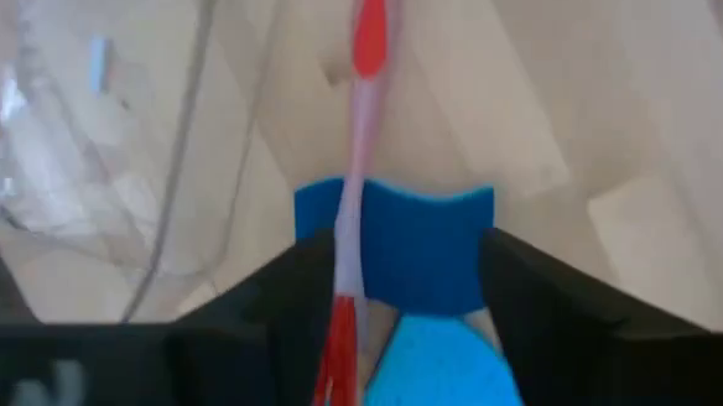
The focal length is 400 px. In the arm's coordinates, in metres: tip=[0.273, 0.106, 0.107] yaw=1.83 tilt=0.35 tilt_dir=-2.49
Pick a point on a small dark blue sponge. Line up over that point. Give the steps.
Small dark blue sponge: pixel (419, 251)
Going straight down, the gripper lands at: (418, 211)
Error right in the image: about 0.001 m
Error up in the image: about -0.021 m
Image right, in the arm's axes = (cos(yaw), sin(yaw)) = (cos(1.83), sin(1.83)) = (-0.256, 0.967)
Image up, in the arm's axes = (-sin(yaw), cos(yaw)) = (-0.967, -0.256)
Move = error right * image right + error up * image up = 0.001 * (-0.256, 0.967) + (-0.021) * (-0.967, -0.256) = (0.020, 0.006) m
New position = tip + move = (0.273, 0.106) + (0.020, 0.006) = (0.293, 0.112) m
Length of the move = sqrt(0.020^2 + 0.006^2) = 0.021 m
Lined up before the move (within 0.02 m)? 0.021 >= 0.02, so no
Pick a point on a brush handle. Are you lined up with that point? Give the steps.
Brush handle: pixel (347, 269)
Going straight down, the gripper lands at: (418, 211)
Error right in the image: about -0.036 m
Error up in the image: about -0.030 m
Image right, in the arm's axes = (cos(yaw), sin(yaw)) = (cos(1.83), sin(1.83)) = (-0.256, 0.967)
Image up, in the arm's axes = (-sin(yaw), cos(yaw)) = (-0.967, -0.256)
Move = error right * image right + error up * image up = -0.036 * (-0.256, 0.967) + (-0.030) * (-0.967, -0.256) = (0.038, -0.027) m
New position = tip + move = (0.273, 0.106) + (0.038, -0.027) = (0.311, 0.079) m
Length of the move = sqrt(0.038^2 + (-0.027)^2) = 0.047 m
Lined up (within 0.02 m)? 0.047 >= 0.02, so no
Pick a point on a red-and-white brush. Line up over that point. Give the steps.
Red-and-white brush: pixel (354, 208)
Going straight down, the gripper lands at: (418, 211)
Error right in the image: about -0.033 m
Error up in the image: about 0.001 m
Image right, in the arm's axes = (cos(yaw), sin(yaw)) = (cos(1.83), sin(1.83)) = (-0.256, 0.967)
Image up, in the arm's axes = (-sin(yaw), cos(yaw)) = (-0.967, -0.256)
Move = error right * image right + error up * image up = -0.033 * (-0.256, 0.967) + 0.001 * (-0.967, -0.256) = (0.007, -0.032) m
New position = tip + move = (0.273, 0.106) + (0.007, -0.032) = (0.280, 0.074) m
Length of the move = sqrt(0.007^2 + (-0.032)^2) = 0.033 m
Lined up before the move (within 0.02 m)? 0.033 >= 0.02, so no
